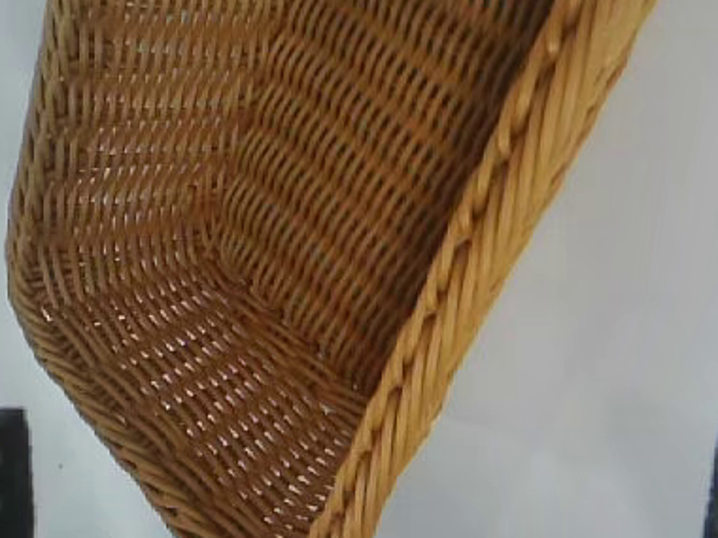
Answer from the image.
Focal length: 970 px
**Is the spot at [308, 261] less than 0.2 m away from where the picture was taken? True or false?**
false

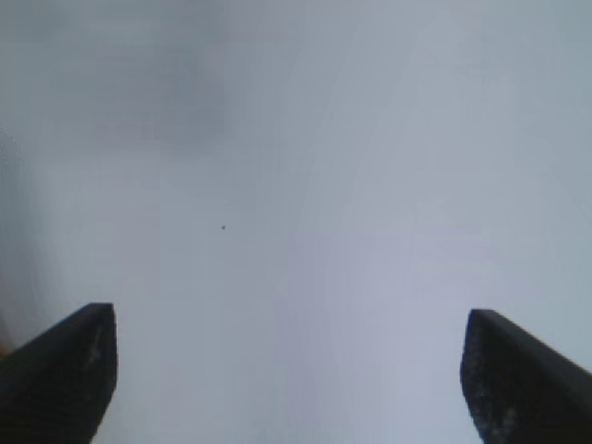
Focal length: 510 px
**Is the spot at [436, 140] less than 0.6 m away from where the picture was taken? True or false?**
true

